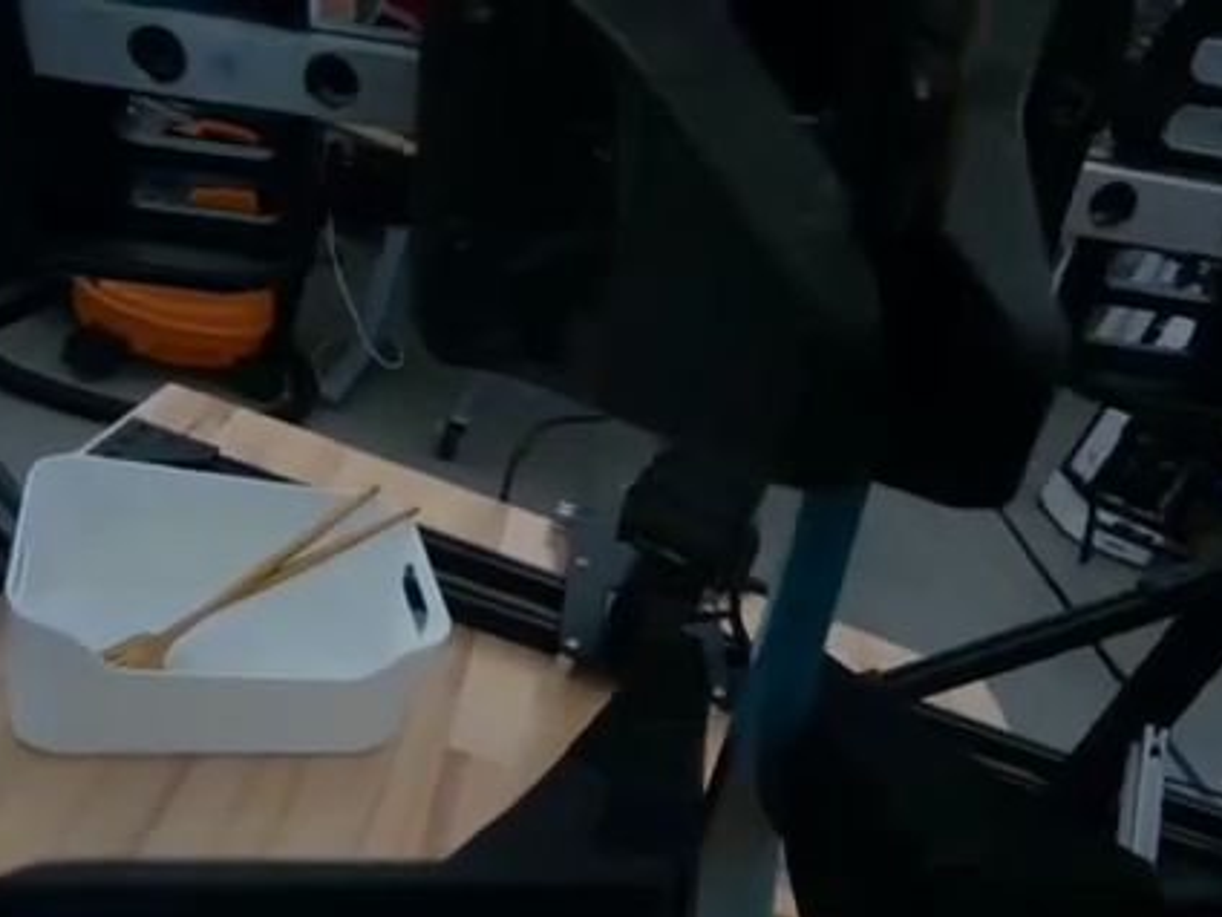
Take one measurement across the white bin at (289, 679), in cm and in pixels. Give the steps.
Actual size ≈ 20.9 cm
Opposite edges: (9, 603), (444, 611)
Size in pixels = √((444 − 9)² + (611 − 603)²) = 435 px
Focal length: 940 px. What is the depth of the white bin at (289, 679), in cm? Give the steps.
Distance = focal length × actual size / size in pixels = 940 × 20.9 / 435 = 45.2 cm
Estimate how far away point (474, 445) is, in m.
2.67
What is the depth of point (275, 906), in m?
0.03
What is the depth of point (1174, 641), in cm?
66.0
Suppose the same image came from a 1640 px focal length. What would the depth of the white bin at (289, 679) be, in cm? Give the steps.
Distance = focal length × actual size / size in pixels = 1640 × 20.9 / 435 = 78.8 cm
